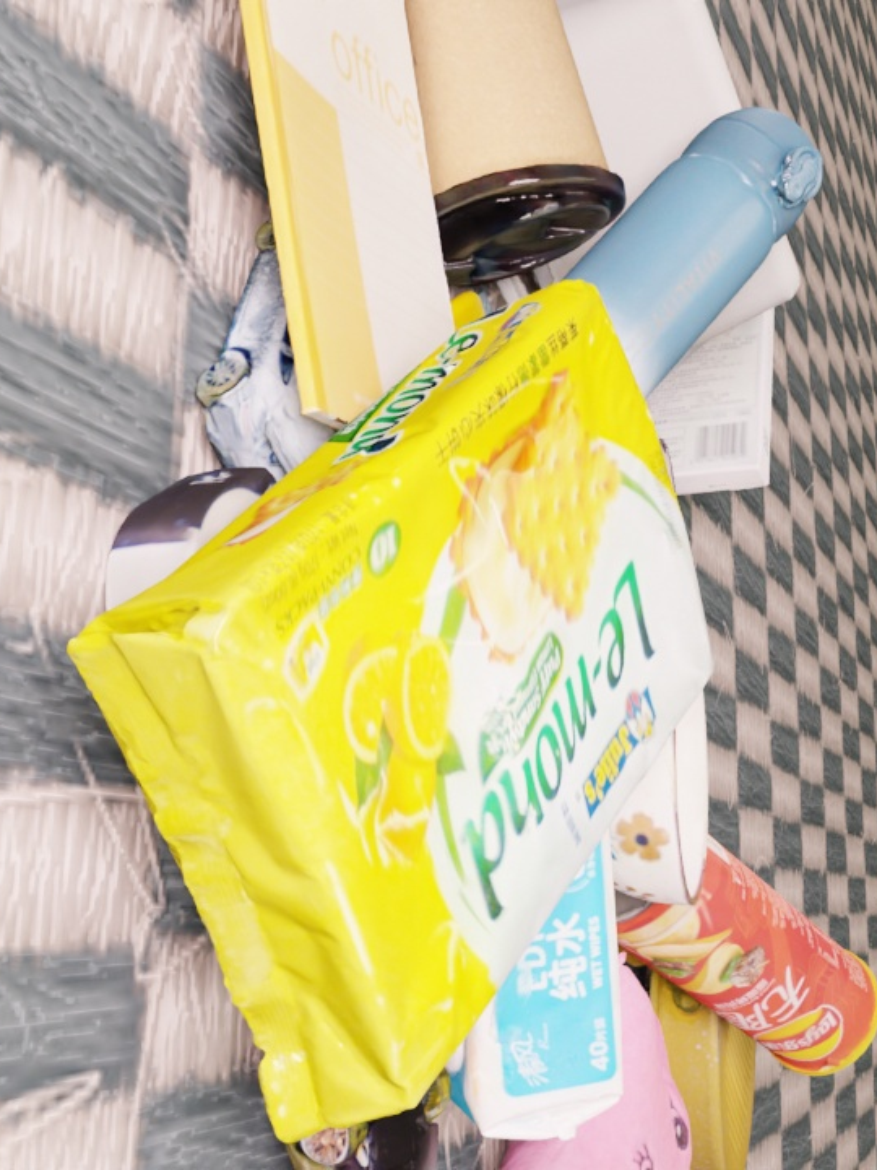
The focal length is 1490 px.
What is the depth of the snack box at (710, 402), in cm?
93.8
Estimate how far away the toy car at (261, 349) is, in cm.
50.4
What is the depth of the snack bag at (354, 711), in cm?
44.8
